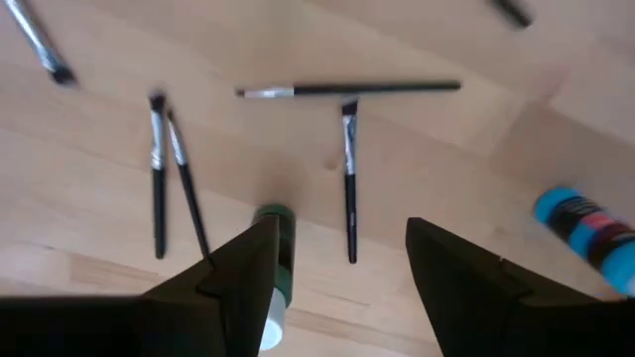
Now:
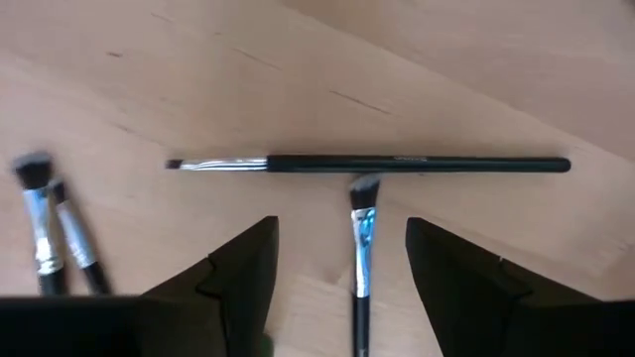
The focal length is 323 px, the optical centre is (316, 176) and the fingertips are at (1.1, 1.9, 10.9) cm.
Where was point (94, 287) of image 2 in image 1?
[184, 181]
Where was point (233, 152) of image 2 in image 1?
[274, 85]
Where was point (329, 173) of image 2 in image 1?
[329, 95]
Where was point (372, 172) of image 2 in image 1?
[353, 94]
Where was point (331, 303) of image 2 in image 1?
[332, 183]
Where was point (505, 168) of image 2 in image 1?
[425, 88]
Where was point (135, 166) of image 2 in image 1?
[216, 95]
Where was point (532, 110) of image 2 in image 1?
[436, 53]
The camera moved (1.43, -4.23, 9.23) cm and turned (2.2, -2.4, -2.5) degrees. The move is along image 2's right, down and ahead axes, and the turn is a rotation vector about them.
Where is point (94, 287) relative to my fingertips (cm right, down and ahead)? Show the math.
Match in image 1: (184, 181)
Lens distortion: small
With the camera's turn undone = (184, 181) rotated by (-2.2, 2.4, 2.5) degrees = (199, 188)
Shift in x = 199 − 94 = 105 px
Pixels from centre = 199 − 316 = -117 px
Depth = (focal length × move right − pixels from centre × move ahead) ÷ shift = (323 × 1.43 − (-117) × 9.23) ÷ 105 = (461.89 − (-1079.91)) ÷ 105 = 1541.8 ÷ 105 = 14.7 cm
Right of the camera = (x − centre x) × depth ÷ focal length = (94 − 316) × 14.7 ÷ 323 = -10.1 cm
Down from the camera = (y − centre y) × depth ÷ focal length = (287 − 176) × 14.7 ÷ 323 = 5.1 cm
From the fingertips = (right, down, depth) − fingertips = (-10.1, 5.1, 14.7) − (1.1, 1.9, 10.9) = (-11.2, 3.2, 3.8) cm
Between the fingers? no
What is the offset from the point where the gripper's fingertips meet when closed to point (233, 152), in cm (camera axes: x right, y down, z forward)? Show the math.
Match in image 1: (274, 85)
Lens distortion: small
With the camera's turn undone = (274, 85) rotated by (-2.2, 2.4, 2.5) degrees = (292, 97)
Shift in x = 292 − 233 = 59 px
Pixels from centre = 292 − 316 = -24 px
Depth = (focal length × move right − pixels from centre × move ahead) ÷ shift = (323 × 1.43 − (-24) × 9.23) ÷ 59 = (461.89 − (-221.52)) ÷ 59 = 683.41 ÷ 59 = 11.6 cm
Right of the camera = (x − centre x) × depth ÷ focal length = (233 − 316) × 11.6 ÷ 323 = -3.0 cm
Down from the camera = (y − centre y) × depth ÷ focal length = (152 − 176) × 11.6 ÷ 323 = -0.9 cm
From the fingertips = (right, down, depth) − fingertips = (-3.0, -0.9, 11.6) − (1.1, 1.9, 10.9) = (-4.1, -2.8, 0.7) cm
Between the fingers? no
